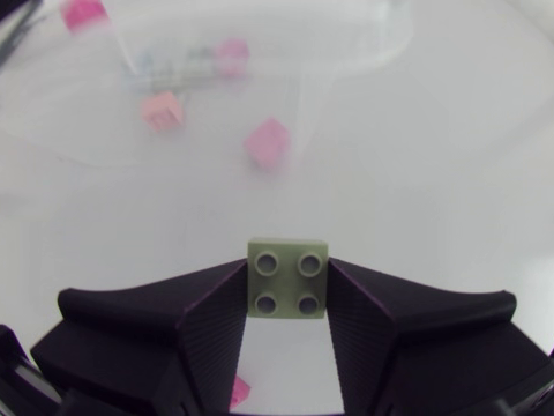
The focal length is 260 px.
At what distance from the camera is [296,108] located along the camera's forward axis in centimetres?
22.8

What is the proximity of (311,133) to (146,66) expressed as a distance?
0.703 feet

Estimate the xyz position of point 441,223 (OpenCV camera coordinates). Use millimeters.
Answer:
(144, 15, 199)

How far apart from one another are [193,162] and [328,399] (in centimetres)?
23.7

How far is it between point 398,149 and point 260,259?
0.182 meters

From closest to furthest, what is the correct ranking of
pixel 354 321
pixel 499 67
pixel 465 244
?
pixel 354 321
pixel 465 244
pixel 499 67

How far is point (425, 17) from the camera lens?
25.4 cm

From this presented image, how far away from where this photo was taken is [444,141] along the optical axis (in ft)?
0.703

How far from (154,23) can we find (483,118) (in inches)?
16.20

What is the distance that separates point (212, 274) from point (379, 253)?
0.160 m

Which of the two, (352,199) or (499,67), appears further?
(499,67)

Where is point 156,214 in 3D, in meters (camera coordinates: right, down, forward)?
(-0.107, 0.007, 0.215)

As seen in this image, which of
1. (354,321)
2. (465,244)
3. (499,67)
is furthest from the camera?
(499,67)

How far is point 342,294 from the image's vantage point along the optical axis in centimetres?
7.4

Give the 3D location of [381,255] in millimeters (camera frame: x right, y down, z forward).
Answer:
(83, 39, 197)

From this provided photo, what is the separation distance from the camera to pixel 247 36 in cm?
24.8

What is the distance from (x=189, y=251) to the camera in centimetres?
20.7

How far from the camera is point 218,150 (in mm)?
223

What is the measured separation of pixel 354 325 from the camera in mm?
63

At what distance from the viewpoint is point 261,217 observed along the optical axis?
209 mm

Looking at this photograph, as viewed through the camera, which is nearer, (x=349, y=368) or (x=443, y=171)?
(x=349, y=368)

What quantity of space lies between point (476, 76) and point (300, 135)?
0.826 ft
